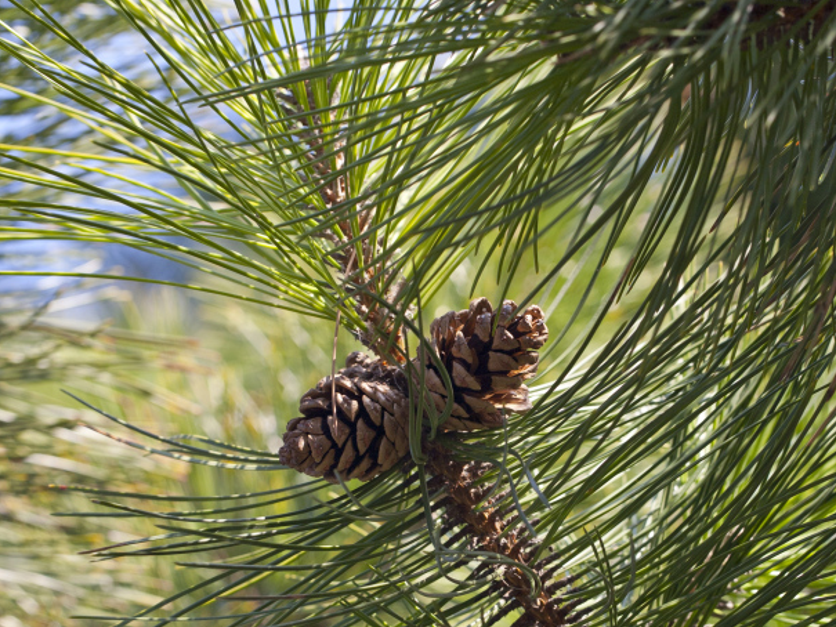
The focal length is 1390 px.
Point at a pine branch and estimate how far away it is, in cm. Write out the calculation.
Position in the image: (348, 224)
Edges: (301, 83), (395, 359)
Size in the image = √((395 - 301)² + (359 - 83)²) = 292 px
Physical size ≈ 13.5 cm
Distance from the camera = focal length × physical size / size in the image = 1390 × 13.5 / 292 = 64.3 cm
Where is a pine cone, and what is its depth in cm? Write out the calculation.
Position in the image: (351, 423)
Edges: (297, 470), (404, 376)
Size in the image = √((404 - 297)² + (470 - 376)²) = 142 px
Physical size ≈ 6.3 cm
Distance from the camera = focal length × physical size / size in the image = 1390 × 6.3 / 142 = 61.7 cm
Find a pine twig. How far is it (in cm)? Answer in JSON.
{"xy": [542, 616], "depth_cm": 62.1}
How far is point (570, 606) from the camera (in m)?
0.625
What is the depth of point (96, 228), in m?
0.623
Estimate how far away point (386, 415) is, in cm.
61.7
